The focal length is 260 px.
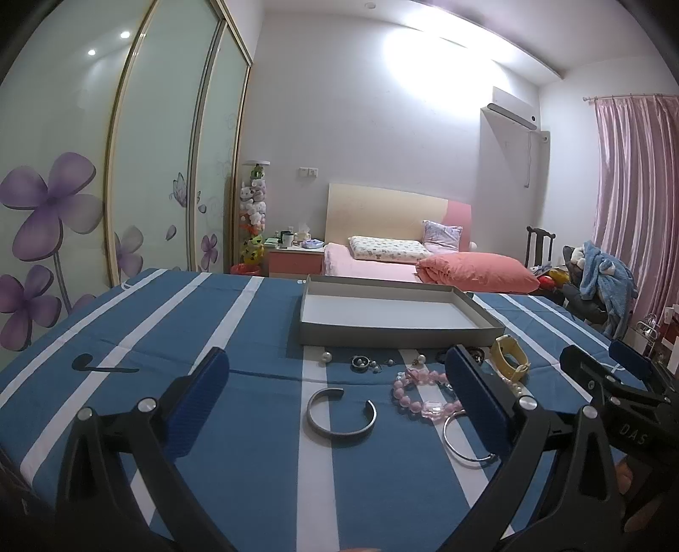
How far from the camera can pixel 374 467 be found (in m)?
0.170

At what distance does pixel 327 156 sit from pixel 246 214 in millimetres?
892

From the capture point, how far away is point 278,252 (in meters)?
2.071

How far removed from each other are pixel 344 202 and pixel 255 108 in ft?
4.139

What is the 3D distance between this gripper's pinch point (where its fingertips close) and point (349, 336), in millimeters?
210

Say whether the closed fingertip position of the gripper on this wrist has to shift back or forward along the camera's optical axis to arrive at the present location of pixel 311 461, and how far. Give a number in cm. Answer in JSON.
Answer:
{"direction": "forward", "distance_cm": 4.1}

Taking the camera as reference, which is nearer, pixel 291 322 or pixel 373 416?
pixel 373 416

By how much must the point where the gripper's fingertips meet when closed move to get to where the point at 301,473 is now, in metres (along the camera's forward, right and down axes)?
(0.028, -0.029, 0.118)

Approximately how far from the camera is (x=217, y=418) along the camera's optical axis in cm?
19.7

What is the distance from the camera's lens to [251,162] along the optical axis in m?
2.011

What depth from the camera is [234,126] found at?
1883mm

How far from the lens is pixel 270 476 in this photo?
0.152 meters

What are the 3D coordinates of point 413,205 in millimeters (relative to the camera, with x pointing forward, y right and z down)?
(2317, 705, -671)

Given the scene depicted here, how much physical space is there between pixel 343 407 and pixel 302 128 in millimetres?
2390

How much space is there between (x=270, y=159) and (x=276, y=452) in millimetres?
2379

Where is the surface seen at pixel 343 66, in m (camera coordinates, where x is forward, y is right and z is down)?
(1.911, 0.041, -2.021)

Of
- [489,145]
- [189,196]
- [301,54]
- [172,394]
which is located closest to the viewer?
[172,394]

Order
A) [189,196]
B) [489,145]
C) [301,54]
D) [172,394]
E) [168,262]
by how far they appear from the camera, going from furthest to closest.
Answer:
[489,145]
[301,54]
[189,196]
[168,262]
[172,394]

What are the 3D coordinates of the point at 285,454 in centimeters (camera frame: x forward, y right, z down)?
(17.5, -4.4, 14.6)

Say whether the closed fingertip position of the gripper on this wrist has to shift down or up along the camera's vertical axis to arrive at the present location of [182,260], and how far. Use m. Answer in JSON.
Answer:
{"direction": "up", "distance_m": 0.132}

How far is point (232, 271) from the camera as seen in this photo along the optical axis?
2.013 m

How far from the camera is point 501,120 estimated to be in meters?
2.158

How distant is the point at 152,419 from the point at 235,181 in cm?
240.5

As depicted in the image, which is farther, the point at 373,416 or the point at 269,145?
the point at 269,145

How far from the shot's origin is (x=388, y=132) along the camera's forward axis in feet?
7.072

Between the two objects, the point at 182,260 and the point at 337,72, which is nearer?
the point at 182,260

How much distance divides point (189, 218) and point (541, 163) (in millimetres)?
3741
